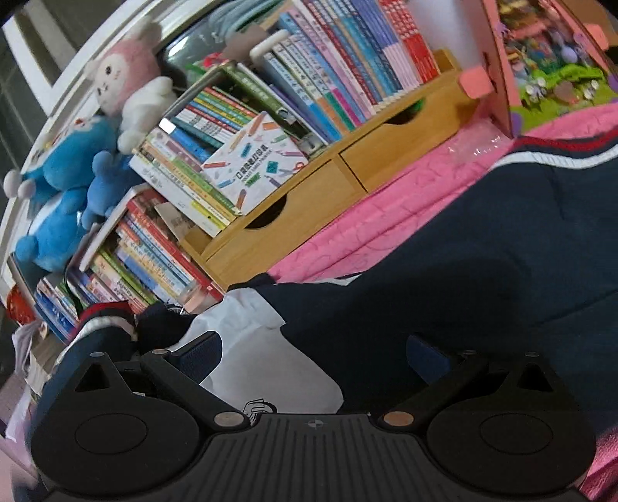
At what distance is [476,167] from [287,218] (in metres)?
0.24

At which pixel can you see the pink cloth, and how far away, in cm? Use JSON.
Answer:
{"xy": [386, 216], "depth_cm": 29.0}

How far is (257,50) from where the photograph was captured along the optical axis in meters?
0.31

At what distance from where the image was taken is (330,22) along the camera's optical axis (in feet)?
1.01

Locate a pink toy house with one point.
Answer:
[540,65]

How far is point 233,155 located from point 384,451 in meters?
0.36

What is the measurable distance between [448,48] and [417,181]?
223mm

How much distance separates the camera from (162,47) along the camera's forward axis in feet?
1.27

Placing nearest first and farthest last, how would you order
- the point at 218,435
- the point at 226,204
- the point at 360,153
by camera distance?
the point at 218,435, the point at 360,153, the point at 226,204

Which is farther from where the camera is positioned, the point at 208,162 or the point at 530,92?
the point at 208,162

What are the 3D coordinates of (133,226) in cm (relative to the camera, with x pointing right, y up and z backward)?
(-28.8, 6.4, -39.3)

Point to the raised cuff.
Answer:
(100, 320)

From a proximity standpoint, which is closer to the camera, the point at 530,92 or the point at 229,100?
the point at 530,92

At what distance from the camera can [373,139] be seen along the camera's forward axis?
34.2 cm

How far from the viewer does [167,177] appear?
39.9 cm

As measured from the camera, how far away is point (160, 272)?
42.8cm

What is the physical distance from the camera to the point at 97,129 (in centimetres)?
33.9

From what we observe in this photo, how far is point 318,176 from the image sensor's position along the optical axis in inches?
14.06

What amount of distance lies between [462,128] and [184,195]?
1.373 feet

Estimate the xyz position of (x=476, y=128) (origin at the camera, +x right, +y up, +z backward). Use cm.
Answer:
(20.0, 17.4, -29.4)
